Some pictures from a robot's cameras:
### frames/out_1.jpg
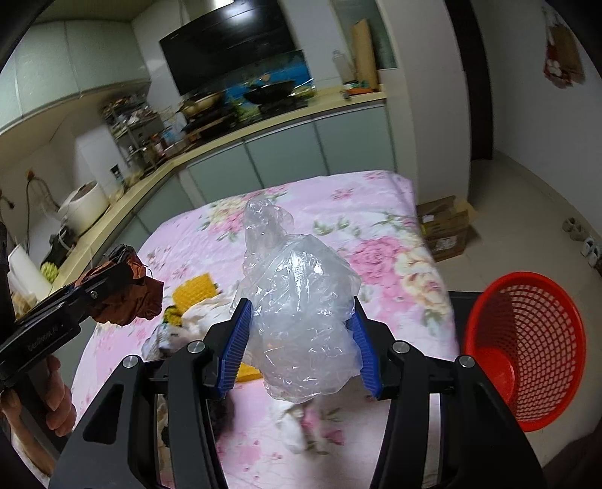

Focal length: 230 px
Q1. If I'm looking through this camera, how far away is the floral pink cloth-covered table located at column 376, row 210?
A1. 14.0 inches

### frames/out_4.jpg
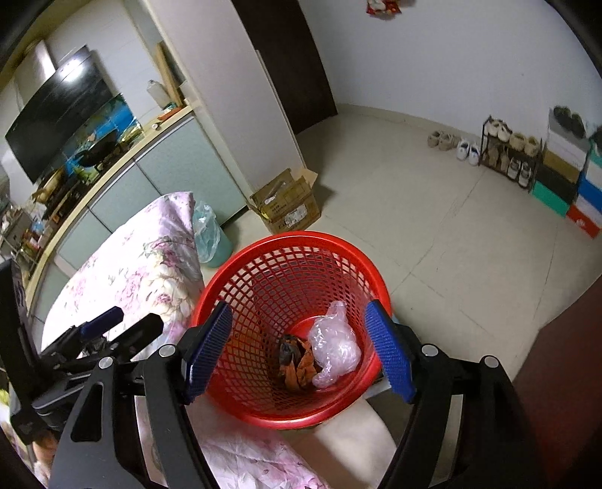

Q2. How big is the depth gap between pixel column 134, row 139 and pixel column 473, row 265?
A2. 13.8 inches

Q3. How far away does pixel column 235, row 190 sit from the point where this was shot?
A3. 52.3 inches

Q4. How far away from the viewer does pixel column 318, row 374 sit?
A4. 10.6 inches

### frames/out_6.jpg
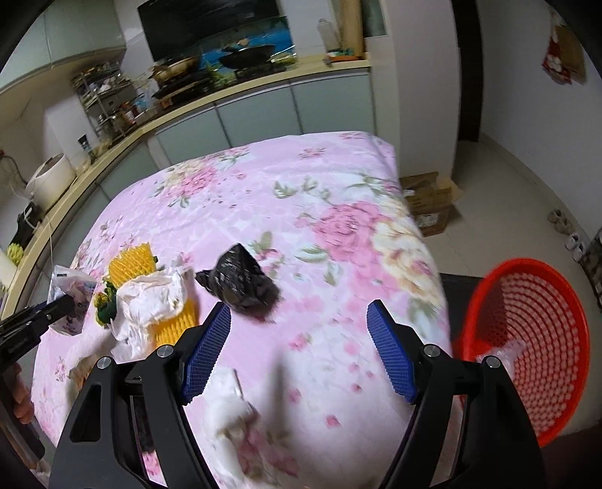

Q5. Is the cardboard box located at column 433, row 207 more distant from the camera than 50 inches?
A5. No

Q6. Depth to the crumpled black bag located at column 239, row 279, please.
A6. 6.5 inches

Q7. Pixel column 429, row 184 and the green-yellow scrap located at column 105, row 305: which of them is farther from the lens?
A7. Pixel column 429, row 184

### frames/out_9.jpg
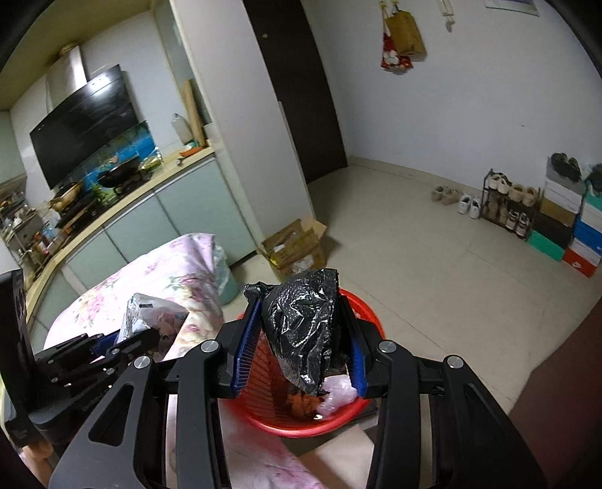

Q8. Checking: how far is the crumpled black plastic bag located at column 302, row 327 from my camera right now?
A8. 3.4 inches

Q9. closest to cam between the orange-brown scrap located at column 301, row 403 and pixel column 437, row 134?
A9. The orange-brown scrap located at column 301, row 403

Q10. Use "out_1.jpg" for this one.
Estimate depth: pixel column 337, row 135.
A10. 41.1 inches

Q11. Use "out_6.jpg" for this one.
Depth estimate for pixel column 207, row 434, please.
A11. 4.3 inches

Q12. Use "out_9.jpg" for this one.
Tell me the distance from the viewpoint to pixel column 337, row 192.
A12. 75.2 inches

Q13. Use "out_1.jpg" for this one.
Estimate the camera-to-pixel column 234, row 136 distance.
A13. 40.8 inches

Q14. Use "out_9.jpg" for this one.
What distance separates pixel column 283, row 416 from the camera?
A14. 10.9 inches

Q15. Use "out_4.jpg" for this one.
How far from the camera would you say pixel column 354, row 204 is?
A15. 46.9 inches

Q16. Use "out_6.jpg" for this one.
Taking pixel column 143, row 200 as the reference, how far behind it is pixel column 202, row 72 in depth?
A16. 23.1 inches

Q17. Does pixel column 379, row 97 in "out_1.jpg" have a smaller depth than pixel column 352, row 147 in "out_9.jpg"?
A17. Yes

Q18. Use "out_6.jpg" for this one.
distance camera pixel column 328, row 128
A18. 40.4 inches

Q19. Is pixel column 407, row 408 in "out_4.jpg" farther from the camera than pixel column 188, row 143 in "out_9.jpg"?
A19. No

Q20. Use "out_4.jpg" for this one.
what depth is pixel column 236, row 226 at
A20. 54.7 inches

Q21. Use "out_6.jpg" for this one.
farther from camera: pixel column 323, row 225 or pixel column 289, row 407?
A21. Pixel column 323, row 225

